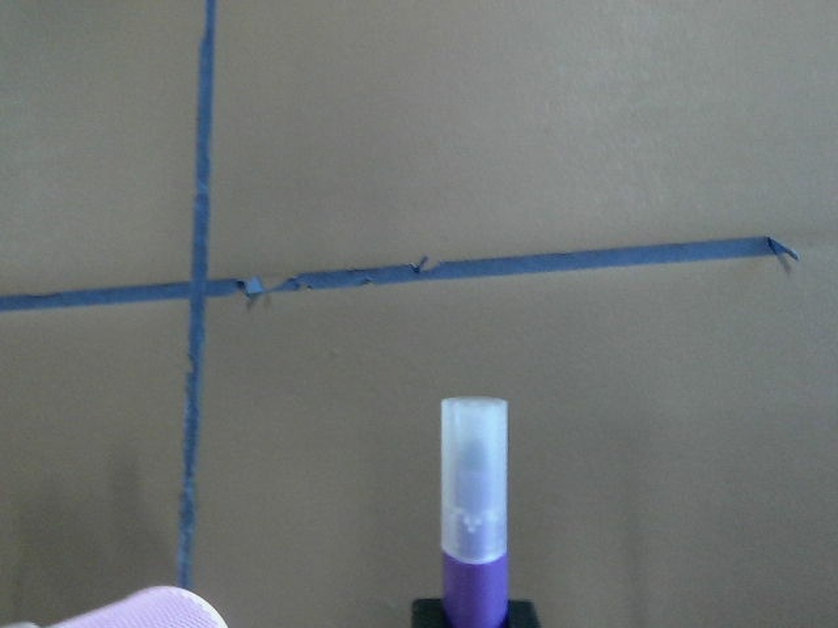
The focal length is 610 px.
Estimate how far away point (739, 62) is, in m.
0.33
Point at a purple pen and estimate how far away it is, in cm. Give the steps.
Position in the image: (475, 594)
Edge pixels: (441, 513), (505, 512)
Size in pixels = √((505 − 441)² + (513 − 512)²) = 64 px
Physical size ≈ 1.5 cm
Depth = focal length × physical size ÷ size in pixels = 610 × 1.5 ÷ 64 = 14.3 cm
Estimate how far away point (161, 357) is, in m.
0.34
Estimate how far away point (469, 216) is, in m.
0.33
